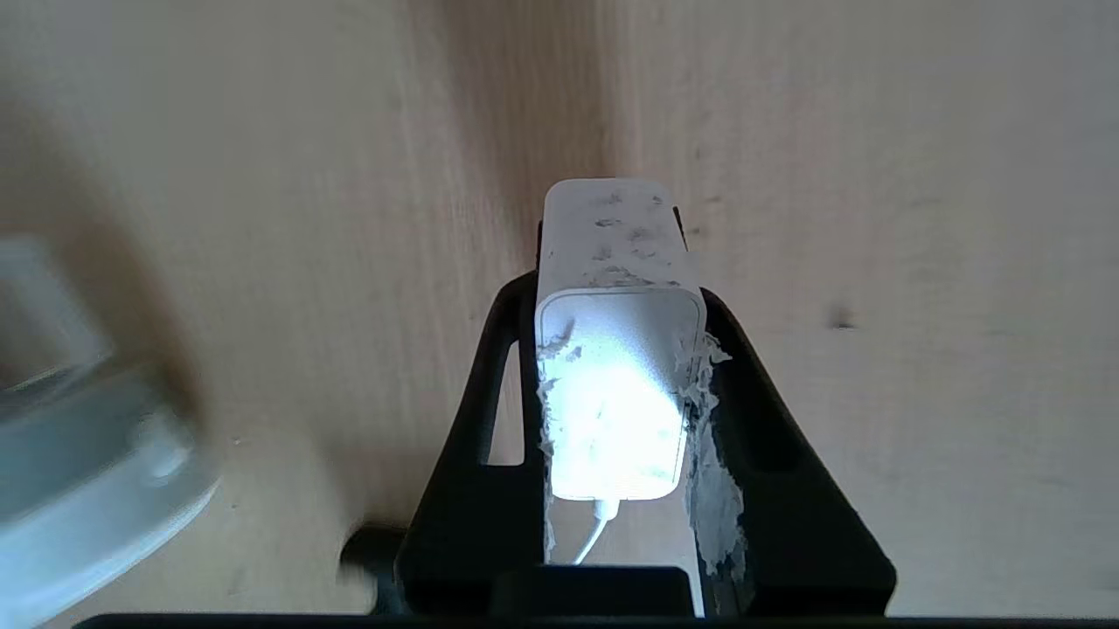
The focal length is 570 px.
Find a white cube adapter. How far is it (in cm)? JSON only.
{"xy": [619, 300], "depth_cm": 9.8}
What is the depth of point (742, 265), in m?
0.168
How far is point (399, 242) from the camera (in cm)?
17.5
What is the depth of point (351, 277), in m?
0.180
